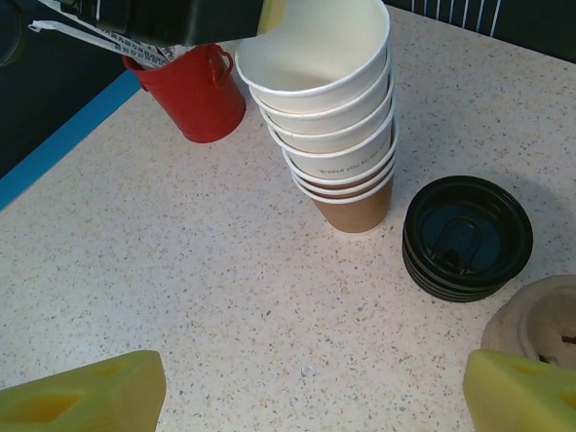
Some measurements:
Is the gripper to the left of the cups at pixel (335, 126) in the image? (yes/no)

yes

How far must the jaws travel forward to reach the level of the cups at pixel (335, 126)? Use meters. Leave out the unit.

0.153

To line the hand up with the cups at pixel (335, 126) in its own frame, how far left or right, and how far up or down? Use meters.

right 0.014, up 0.027

